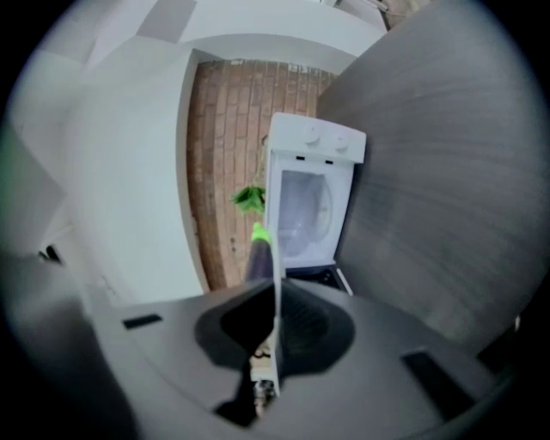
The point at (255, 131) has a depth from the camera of 22.1 inches.
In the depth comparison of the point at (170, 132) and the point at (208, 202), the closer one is the point at (170, 132).
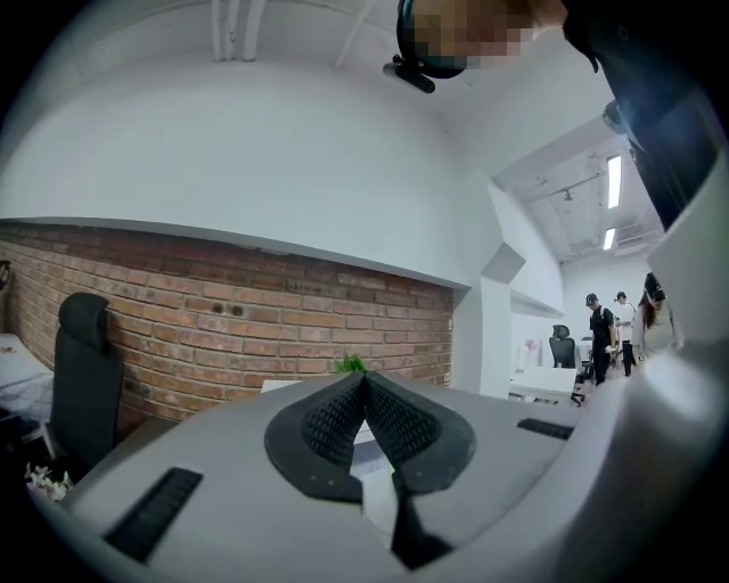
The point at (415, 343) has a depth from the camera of 30.7 inches.
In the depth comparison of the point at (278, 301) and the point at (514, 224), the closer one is the point at (278, 301).
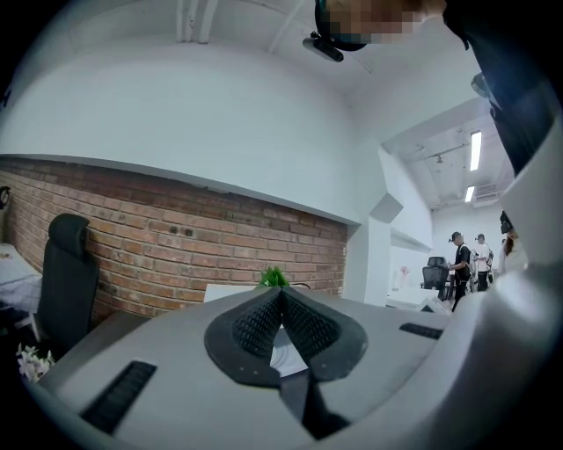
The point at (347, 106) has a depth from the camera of 49.5 inches.
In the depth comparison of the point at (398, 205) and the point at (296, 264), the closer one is the point at (296, 264).
